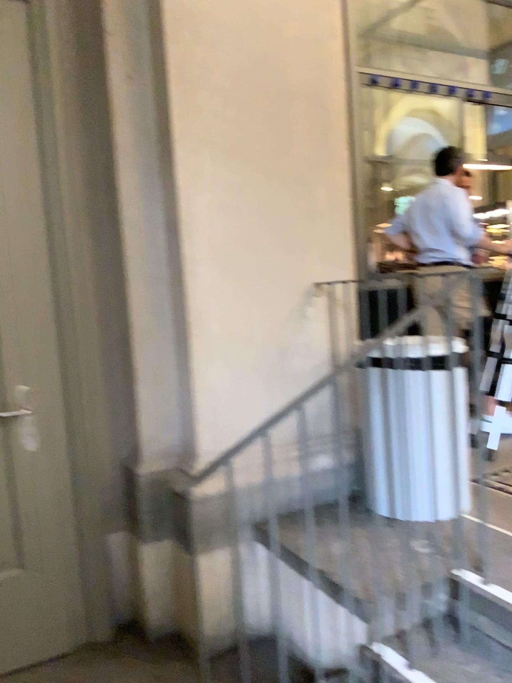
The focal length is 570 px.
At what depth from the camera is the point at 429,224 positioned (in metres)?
3.55

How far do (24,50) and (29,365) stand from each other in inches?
48.4

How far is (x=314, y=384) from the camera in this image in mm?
2650

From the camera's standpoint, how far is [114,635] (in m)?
2.51

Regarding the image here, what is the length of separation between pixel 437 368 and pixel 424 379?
0.18 metres

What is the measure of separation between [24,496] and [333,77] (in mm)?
2281

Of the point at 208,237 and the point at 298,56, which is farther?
the point at 298,56

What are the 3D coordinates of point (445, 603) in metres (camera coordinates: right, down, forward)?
(0.64, 0.90, 1.95)

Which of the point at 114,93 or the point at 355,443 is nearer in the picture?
the point at 114,93

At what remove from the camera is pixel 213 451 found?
2.41 metres

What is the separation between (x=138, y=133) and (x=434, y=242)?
1.97 meters

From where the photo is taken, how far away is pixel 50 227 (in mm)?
2307

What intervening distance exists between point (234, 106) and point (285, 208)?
48 cm

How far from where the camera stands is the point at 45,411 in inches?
92.0

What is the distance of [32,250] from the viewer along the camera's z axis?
2.27 m

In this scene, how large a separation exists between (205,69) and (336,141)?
687 millimetres

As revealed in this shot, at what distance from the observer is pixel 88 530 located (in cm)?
247

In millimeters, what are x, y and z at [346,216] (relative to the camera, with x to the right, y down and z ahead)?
(431, -593, 2750)

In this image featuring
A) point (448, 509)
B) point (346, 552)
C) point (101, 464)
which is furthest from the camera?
point (101, 464)

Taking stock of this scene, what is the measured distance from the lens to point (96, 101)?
2461 mm

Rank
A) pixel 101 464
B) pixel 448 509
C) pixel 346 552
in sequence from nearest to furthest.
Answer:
pixel 346 552
pixel 448 509
pixel 101 464

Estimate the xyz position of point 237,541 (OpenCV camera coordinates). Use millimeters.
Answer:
(-81, 825, 2336)

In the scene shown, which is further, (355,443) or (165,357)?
(355,443)
